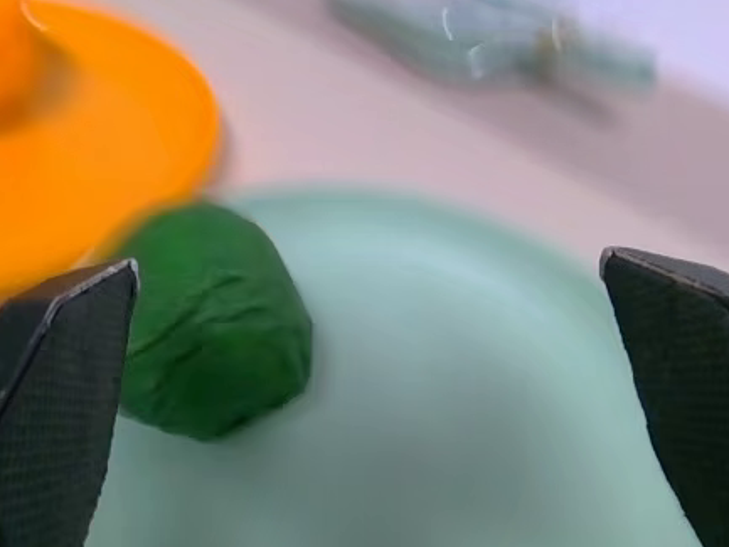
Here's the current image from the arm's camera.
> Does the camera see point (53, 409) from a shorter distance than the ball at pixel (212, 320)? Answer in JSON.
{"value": true}
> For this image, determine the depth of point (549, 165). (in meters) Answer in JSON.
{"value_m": 0.351}
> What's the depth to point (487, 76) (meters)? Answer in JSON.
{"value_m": 0.422}
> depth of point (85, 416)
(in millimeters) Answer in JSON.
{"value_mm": 77}
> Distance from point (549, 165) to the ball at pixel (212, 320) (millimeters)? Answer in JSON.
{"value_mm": 247}
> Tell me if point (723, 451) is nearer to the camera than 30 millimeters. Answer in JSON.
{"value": false}
